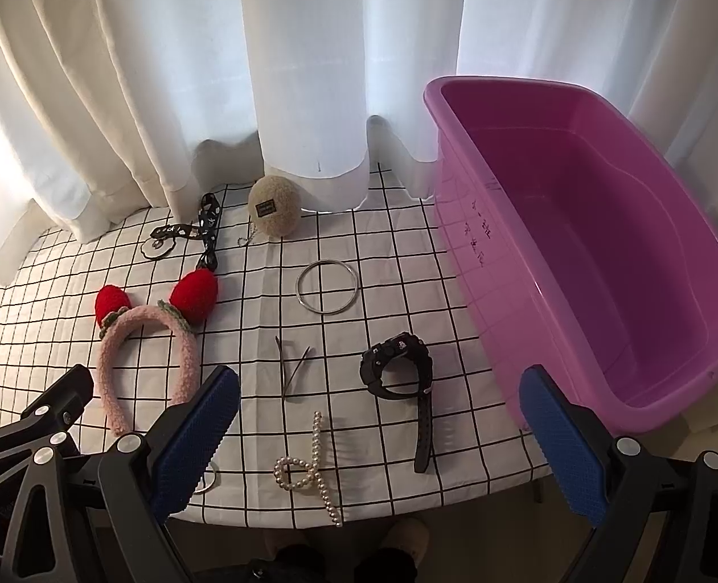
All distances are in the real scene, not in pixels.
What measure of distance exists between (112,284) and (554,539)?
4.431 feet

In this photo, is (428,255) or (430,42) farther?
(428,255)

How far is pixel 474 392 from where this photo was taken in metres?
0.344

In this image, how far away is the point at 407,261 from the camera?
0.427 metres

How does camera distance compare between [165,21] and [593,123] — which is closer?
[165,21]

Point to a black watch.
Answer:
(397,369)

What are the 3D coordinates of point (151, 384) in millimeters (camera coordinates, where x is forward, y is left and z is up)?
(354, 248, -112)

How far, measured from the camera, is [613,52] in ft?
0.920

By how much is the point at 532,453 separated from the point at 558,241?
0.959ft

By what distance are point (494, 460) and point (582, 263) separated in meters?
0.296

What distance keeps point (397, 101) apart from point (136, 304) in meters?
0.432

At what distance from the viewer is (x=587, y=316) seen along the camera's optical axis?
377 millimetres

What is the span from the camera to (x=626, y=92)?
326 millimetres

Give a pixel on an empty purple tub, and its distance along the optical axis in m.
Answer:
(606, 244), 0.383 m

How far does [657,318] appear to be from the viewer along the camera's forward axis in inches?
12.08

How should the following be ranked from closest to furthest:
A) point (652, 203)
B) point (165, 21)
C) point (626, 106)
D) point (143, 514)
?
point (143, 514) < point (165, 21) < point (652, 203) < point (626, 106)

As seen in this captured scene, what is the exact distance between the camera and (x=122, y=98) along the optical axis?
0.309 metres

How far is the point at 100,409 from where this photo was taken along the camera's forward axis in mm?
336

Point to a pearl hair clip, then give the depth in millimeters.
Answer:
(306,469), 310 millimeters

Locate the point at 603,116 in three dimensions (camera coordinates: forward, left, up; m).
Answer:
(0.323, -0.308, 0.220)
